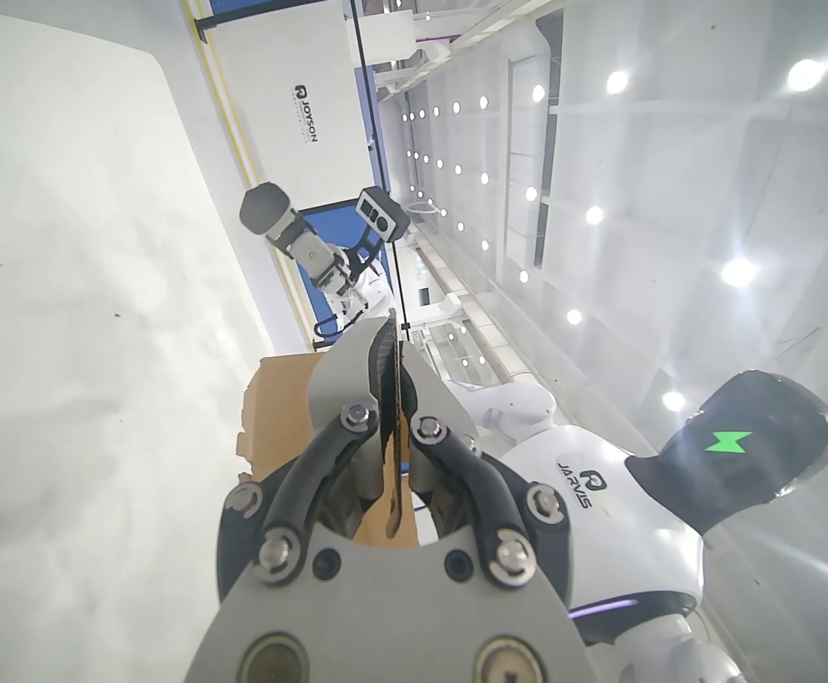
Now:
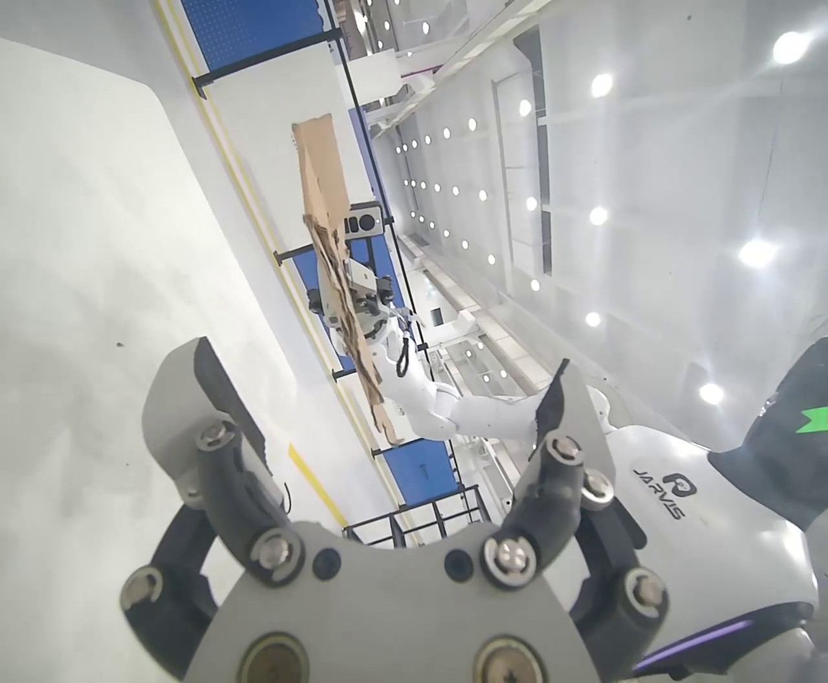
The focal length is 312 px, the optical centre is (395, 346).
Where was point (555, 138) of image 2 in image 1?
[565, 130]
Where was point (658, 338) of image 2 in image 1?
[632, 342]
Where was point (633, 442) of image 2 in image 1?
[566, 439]
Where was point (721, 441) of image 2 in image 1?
hidden
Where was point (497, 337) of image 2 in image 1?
[480, 324]
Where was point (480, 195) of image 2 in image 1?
[482, 178]
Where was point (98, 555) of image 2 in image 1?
[90, 493]
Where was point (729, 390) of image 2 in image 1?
[691, 400]
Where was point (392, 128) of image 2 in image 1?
[401, 93]
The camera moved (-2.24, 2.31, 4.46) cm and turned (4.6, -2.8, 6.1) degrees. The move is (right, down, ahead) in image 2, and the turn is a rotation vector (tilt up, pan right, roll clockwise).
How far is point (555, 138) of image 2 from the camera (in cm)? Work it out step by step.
In image 1: (565, 130)
Lens distortion: too large to triangulate
Depth by eye ≈ 423.5 cm
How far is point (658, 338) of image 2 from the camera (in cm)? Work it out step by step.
In image 1: (632, 342)
Lens distortion: too large to triangulate
Depth by eye ≈ 389.0 cm
